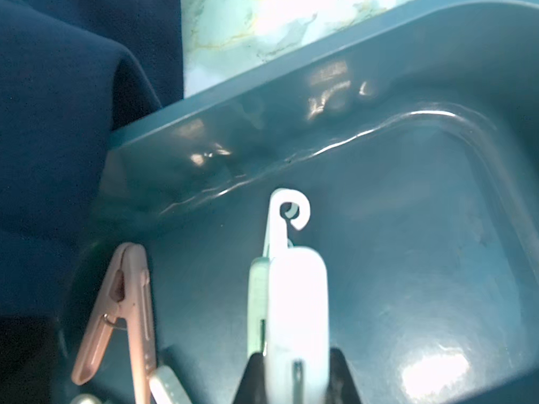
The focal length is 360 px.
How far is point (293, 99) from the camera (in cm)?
12.1
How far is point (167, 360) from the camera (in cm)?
15.8
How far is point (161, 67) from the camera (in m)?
0.170
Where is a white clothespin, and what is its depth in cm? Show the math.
Position in the image: (297, 368)
Edge pixels: (266, 342), (328, 342)
Size in the image = 328 - 266 = 62 px
Physical size ≈ 1.4 cm
Depth = focal length · physical size / size in the image = 360 · 1.4 / 62 = 8.1 cm
